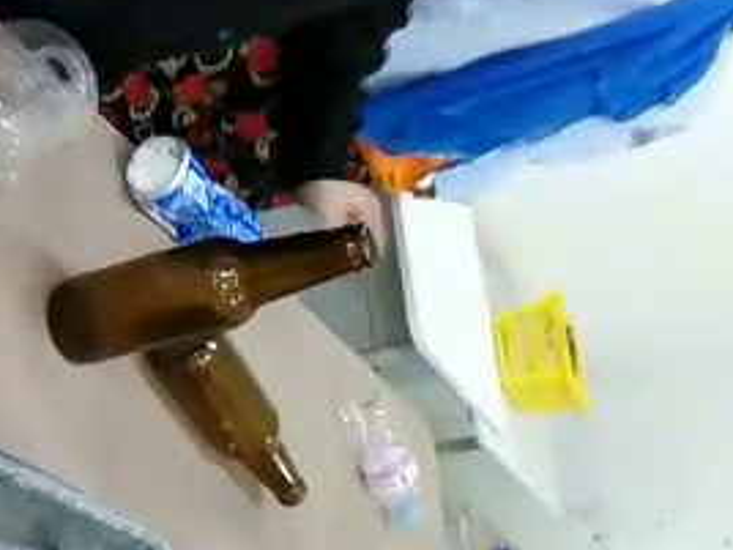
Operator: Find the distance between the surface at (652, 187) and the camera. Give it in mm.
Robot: Estimated at 3029 mm.
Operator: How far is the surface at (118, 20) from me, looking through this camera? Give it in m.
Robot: Depth: 0.67 m.
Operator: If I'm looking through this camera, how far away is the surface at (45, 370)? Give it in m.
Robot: Roughly 0.54 m from the viewpoint.
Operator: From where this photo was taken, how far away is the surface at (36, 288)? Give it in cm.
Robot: Close to 55 cm.
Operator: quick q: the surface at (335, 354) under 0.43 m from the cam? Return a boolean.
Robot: false
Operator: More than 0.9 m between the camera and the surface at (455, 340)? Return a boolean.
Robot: true
